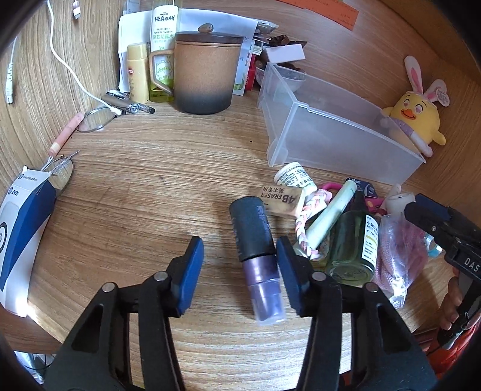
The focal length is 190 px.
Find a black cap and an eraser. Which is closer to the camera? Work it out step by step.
Black cap: at (258, 250), depth ≈ 11.0 cm
Eraser: at (283, 197), depth ≈ 14.1 cm
Compare the depths: 11.0 < 14.1
Closer: black cap
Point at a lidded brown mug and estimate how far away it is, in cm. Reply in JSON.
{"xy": [207, 72], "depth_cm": 18.3}
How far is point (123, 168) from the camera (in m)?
0.16
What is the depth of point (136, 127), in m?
0.20
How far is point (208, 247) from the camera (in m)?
0.13
